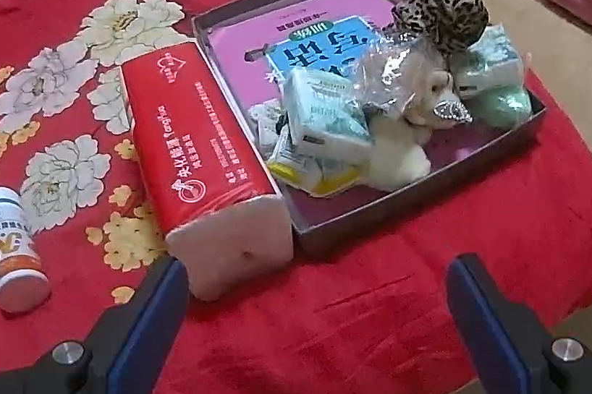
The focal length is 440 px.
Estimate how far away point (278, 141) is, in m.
0.30
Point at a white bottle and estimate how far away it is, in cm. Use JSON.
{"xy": [10, 250], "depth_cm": 27.8}
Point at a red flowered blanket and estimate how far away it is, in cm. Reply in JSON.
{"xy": [361, 311], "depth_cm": 26.7}
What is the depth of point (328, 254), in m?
0.30
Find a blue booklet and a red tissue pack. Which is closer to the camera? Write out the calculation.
Blue booklet: at (318, 55), depth ≈ 44.3 cm
Red tissue pack: at (198, 131), depth ≈ 27.7 cm
Compare the depths: 27.7 < 44.3
Answer: red tissue pack
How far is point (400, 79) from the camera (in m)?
0.29
